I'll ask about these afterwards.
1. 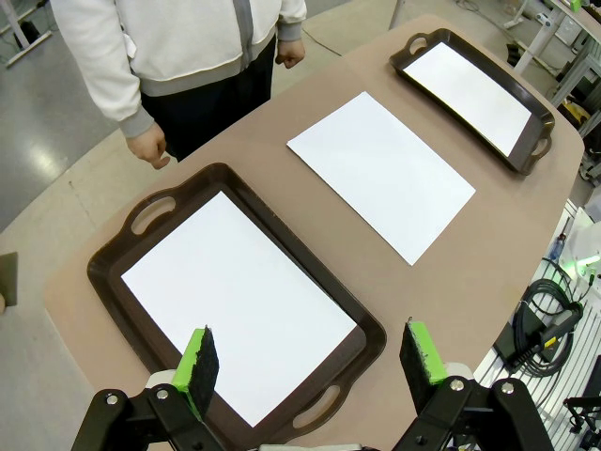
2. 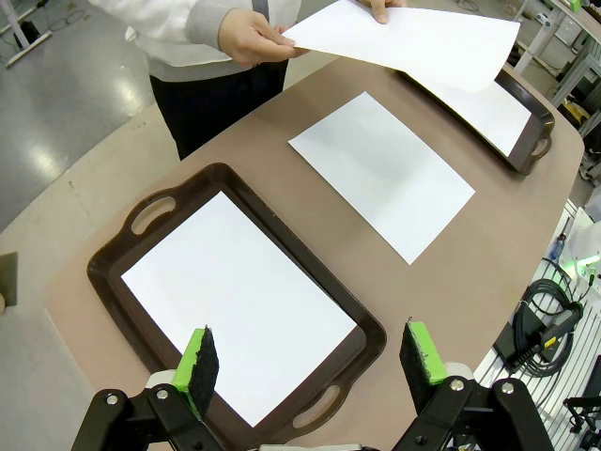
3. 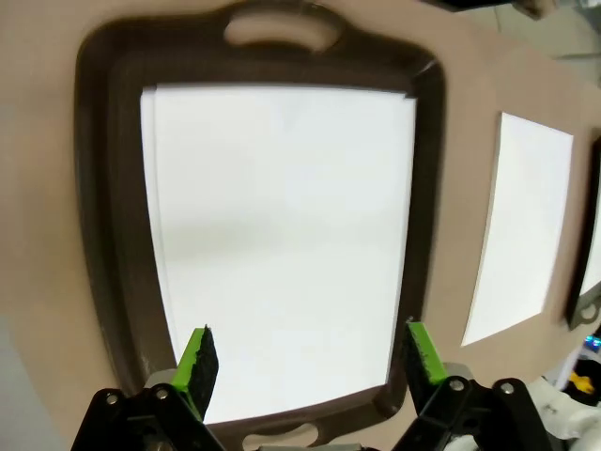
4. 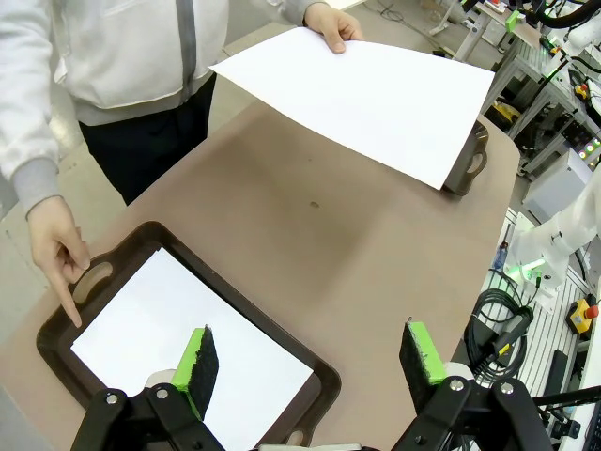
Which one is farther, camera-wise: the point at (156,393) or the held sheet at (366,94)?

the held sheet at (366,94)

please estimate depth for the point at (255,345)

471 mm

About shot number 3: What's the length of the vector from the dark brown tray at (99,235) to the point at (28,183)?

76 mm

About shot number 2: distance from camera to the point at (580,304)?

577 mm

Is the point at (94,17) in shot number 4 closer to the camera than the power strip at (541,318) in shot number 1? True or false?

true

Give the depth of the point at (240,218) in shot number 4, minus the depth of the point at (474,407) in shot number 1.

470 mm

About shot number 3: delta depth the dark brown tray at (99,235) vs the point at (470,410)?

125 mm

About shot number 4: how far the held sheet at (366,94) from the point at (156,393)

369 mm

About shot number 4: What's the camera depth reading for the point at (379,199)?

633 mm

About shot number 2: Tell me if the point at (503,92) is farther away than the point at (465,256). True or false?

true

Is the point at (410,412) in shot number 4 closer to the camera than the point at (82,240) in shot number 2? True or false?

true

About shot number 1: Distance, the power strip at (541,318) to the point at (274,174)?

683 mm

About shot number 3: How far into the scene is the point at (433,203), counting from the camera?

290 mm

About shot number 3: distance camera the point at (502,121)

331 mm

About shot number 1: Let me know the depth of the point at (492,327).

489 mm

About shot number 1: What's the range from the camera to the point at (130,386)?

422 mm

